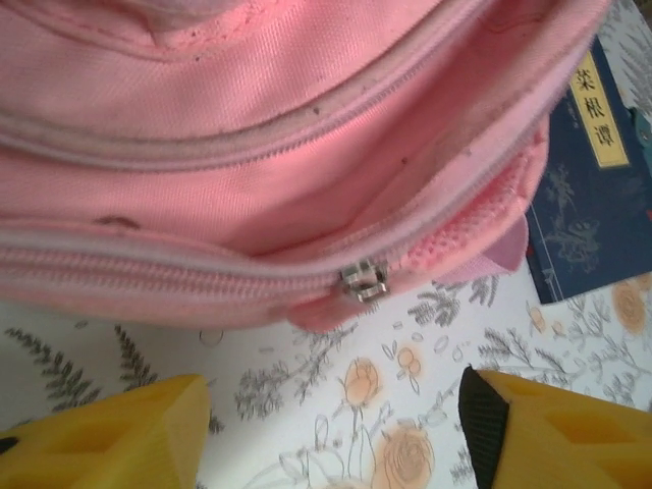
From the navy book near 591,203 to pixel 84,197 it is 0.291 m.
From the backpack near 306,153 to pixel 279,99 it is 0.016 m.
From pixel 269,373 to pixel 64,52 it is 0.116 m.
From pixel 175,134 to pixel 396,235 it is 0.054 m.
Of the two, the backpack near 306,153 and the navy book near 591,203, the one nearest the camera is the backpack.
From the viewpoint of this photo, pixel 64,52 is 0.077 m away.
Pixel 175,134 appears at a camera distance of 0.086 m.
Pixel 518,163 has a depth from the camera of 0.143 m.
